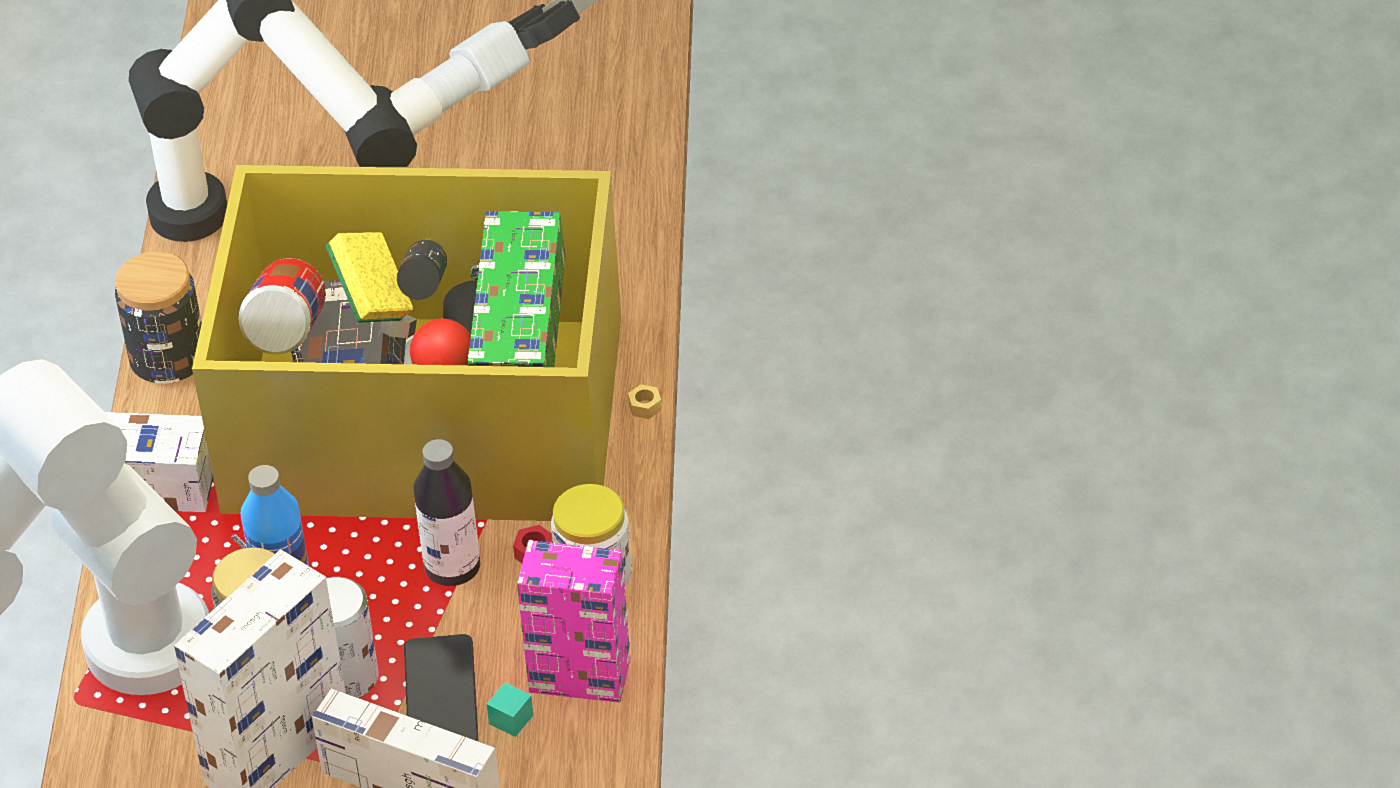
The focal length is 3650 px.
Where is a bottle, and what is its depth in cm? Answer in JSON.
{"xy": [446, 517], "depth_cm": 367.5}
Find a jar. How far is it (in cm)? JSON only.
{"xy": [158, 316], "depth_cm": 388.4}
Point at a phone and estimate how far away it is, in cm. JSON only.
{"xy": [442, 683], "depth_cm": 365.4}
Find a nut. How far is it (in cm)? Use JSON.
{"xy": [399, 327], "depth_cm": 380.0}
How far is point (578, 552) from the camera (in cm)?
355.4
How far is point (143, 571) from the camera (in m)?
3.548
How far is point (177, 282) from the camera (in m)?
3.890
